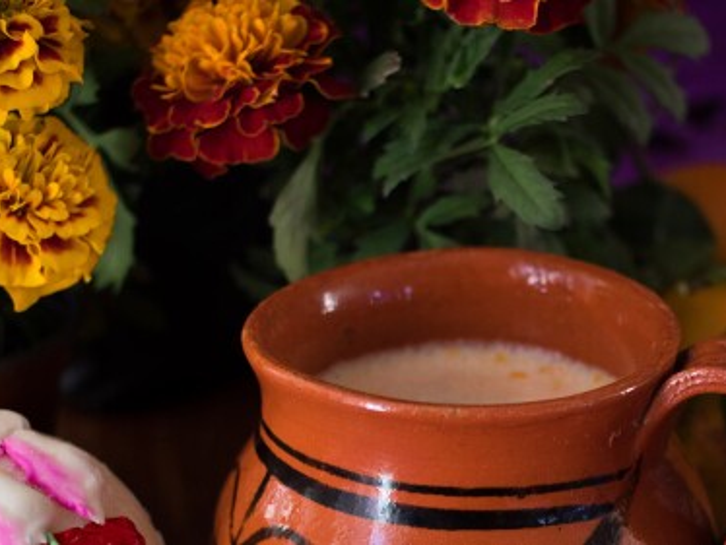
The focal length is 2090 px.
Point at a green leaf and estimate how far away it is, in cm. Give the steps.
Position in the image: (296, 216)
Opposite edges: (286, 276), (317, 140)
Apparent size = √((317 − 286)² + (276 − 140)²) = 139 px
Actual size ≈ 3.4 cm
Distance = focal length × actual size ÷ apparent size = 2090 × 3.4 ÷ 139 = 51.1 cm
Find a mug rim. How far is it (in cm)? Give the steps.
Position in the image: (466, 410)
Opposite edges: (245, 352), (676, 348)
Apparent size = √((676 − 245)² + (352 − 348)²) = 431 px
Actual size ≈ 8.6 cm
Distance = focal length × actual size ÷ apparent size = 2090 × 8.6 ÷ 431 = 41.7 cm
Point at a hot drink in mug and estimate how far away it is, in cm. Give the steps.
Position in the image: (466, 375)
Opposite edges: (319, 375), (610, 375)
Apparent size = 610 − 319 = 291 px
Actual size ≈ 6.7 cm
Distance = focal length × actual size ÷ apparent size = 2090 × 6.7 ÷ 291 = 48.1 cm
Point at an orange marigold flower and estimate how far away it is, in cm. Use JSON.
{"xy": [16, 206], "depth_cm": 43.5}
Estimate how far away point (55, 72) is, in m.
0.438
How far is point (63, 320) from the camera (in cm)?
52.3
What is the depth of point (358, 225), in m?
0.532
